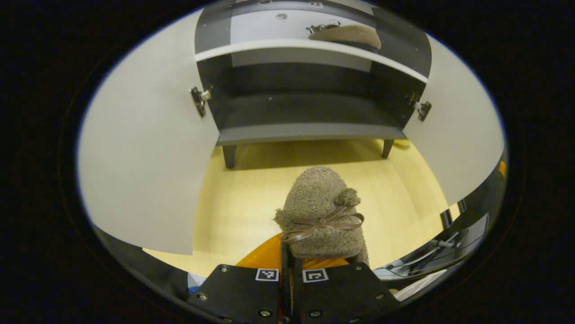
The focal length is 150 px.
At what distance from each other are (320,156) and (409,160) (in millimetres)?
308

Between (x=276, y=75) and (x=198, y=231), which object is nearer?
(x=198, y=231)

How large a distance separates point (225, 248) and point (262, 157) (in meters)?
0.251

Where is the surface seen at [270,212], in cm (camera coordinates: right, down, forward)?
(-3.4, 10.5, 26.1)

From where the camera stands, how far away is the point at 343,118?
0.876ft

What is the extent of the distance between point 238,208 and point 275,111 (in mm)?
236

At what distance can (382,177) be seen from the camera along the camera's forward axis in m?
0.308

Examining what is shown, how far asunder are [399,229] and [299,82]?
0.478 m

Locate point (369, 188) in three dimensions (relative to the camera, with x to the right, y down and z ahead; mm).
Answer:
(189, 65, 290)

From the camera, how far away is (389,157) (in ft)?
1.148

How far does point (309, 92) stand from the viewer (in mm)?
348

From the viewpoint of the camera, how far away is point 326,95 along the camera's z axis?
0.342 metres

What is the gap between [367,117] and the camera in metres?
0.278

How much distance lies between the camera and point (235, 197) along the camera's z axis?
0.280 metres

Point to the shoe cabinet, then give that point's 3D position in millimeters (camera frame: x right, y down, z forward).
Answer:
(305, 108), at (38, -137, 288)

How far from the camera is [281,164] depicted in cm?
33.6

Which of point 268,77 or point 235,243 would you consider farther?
point 268,77

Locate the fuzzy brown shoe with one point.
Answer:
(321, 211)
